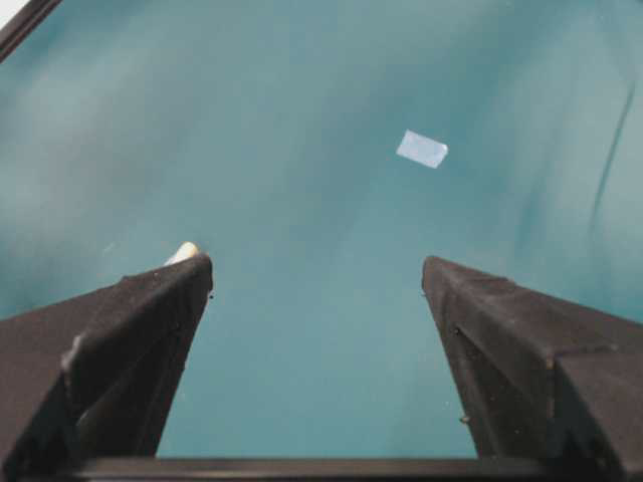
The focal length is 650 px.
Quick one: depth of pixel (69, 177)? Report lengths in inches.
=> Roughly 12.8 in from the viewpoint.
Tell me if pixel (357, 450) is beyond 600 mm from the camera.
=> Nope
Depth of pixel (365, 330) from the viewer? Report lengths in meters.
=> Pixel (365, 330) sits about 0.336 m away.
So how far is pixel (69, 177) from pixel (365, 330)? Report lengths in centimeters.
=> The distance is about 16.8 cm.
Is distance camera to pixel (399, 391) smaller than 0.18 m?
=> Nope
